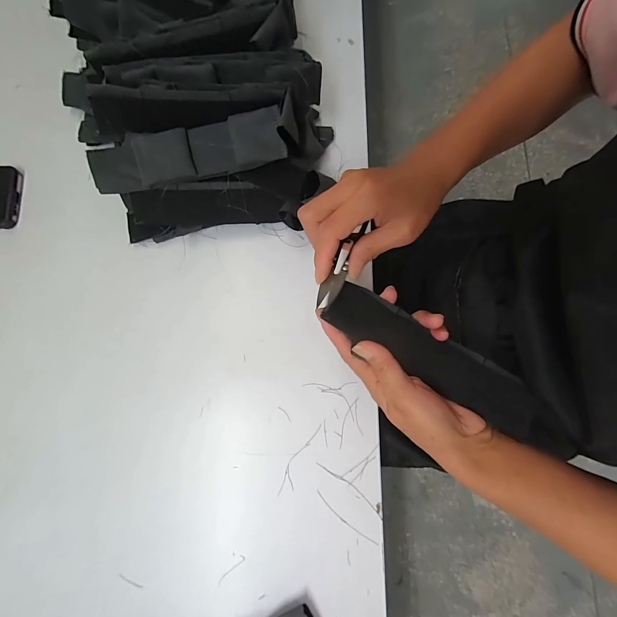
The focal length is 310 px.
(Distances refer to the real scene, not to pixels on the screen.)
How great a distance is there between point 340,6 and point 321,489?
634 mm

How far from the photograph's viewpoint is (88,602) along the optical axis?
0.31 metres

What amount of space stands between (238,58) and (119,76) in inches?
4.52

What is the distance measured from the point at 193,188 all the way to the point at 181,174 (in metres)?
0.02

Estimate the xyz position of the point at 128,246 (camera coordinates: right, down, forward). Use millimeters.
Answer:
(-212, -73, 373)

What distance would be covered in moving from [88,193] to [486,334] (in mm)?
476

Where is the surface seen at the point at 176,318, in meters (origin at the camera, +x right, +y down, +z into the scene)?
(-0.148, 0.011, 0.355)

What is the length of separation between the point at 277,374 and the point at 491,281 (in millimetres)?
245

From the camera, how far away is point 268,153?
312mm

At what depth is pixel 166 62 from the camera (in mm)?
289

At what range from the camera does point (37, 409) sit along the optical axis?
0.35m

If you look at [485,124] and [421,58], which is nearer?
[485,124]

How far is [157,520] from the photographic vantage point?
13.02 inches

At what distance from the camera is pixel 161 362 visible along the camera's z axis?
13.75 inches

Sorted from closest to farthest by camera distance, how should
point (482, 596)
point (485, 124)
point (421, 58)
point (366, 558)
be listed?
point (485, 124)
point (366, 558)
point (482, 596)
point (421, 58)

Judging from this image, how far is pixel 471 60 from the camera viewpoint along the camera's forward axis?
1.28 m

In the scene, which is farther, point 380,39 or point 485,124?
point 380,39

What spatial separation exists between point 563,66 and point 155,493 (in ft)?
1.78

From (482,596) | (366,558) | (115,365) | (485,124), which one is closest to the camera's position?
(485,124)

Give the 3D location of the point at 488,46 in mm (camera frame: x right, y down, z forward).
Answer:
(739, -1077, 1281)

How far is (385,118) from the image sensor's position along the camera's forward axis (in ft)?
4.18

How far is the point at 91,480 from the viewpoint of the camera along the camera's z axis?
1.099 ft

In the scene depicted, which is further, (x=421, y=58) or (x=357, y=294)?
(x=421, y=58)
